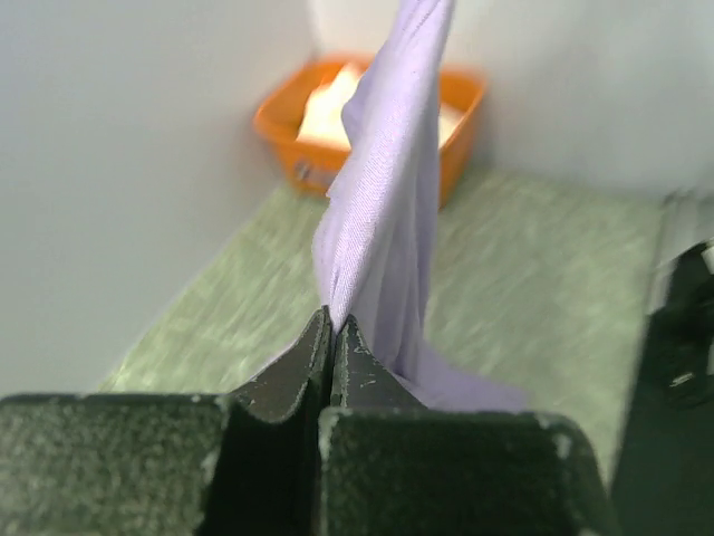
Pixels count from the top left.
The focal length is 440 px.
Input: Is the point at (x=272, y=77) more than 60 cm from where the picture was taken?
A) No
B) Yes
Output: B
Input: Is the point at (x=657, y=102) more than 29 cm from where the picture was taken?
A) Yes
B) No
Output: A
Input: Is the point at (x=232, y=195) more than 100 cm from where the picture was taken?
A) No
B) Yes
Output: A
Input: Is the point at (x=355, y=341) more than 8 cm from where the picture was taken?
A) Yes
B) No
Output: A
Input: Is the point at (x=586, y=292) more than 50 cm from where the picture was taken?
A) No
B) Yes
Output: B
